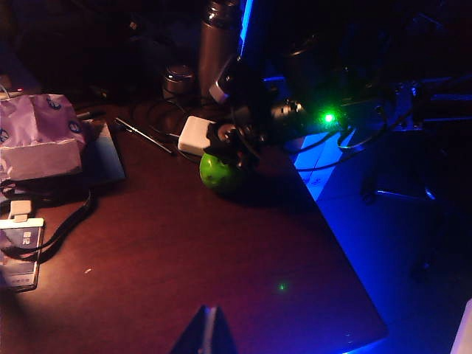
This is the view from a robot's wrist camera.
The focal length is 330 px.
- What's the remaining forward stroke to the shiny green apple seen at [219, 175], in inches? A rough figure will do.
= 16
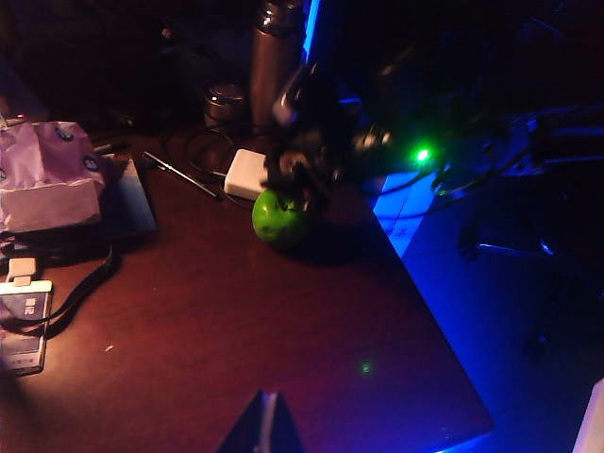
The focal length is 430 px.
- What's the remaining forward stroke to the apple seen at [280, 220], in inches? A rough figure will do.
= 16
